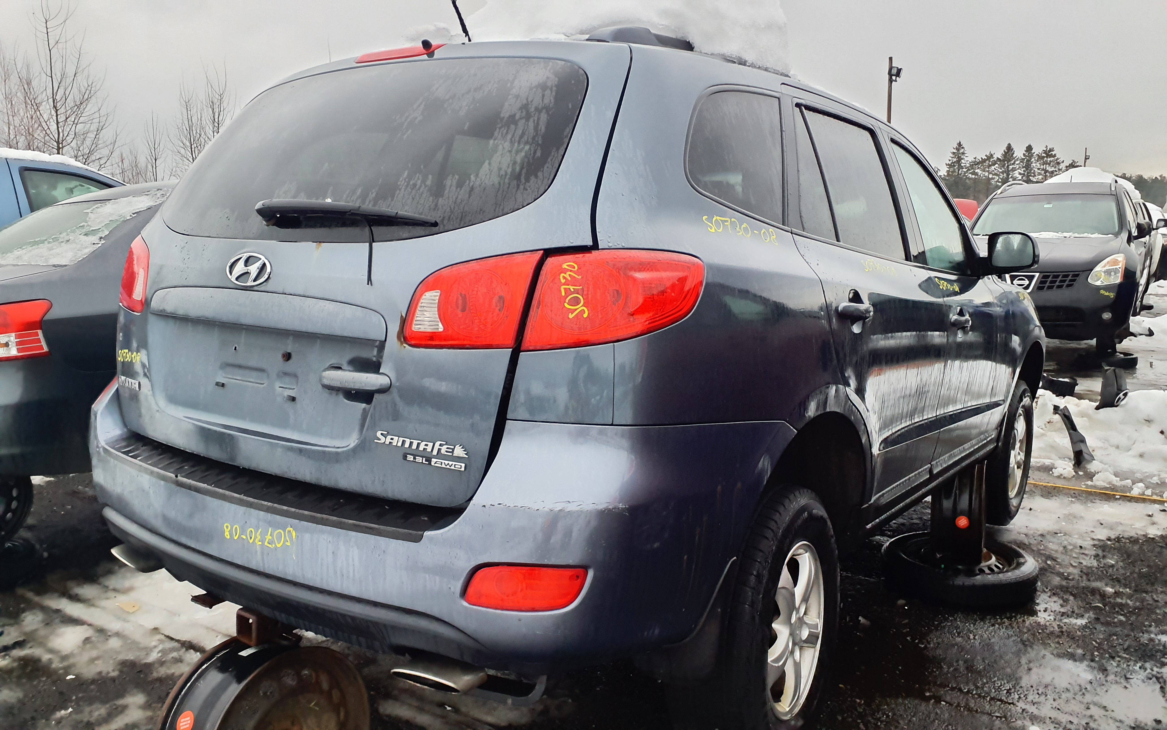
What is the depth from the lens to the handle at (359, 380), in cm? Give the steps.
Opposite edges: (320, 378), (391, 383)
Actual size across the view ≈ 14.2 cm
Size in pixels = √((391 − 320)² + (383 − 378)²) = 71 px
Focal length ≈ 860 px
Depth = focal length × actual size / size in pixels = 860 × 14.2 / 71 = 172.0 cm
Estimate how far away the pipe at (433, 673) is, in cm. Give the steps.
Opposite edges: (401, 664), (481, 684)
Actual size across the view ≈ 15.3 cm
Size in pixels = √((481 − 401)² + (684 − 664)²) = 82 px
Depth = focal length × actual size / size in pixels = 860 × 15.3 / 82 = 160.5 cm
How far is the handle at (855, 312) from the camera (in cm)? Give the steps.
Opposite edges: (837, 310), (873, 313)
Actual size across the view ≈ 8.6 cm
Size in pixels = √((873 − 837)² + (313 − 310)²) = 36 px
Depth = focal length × actual size / size in pixels = 860 × 8.6 / 36 = 205.4 cm
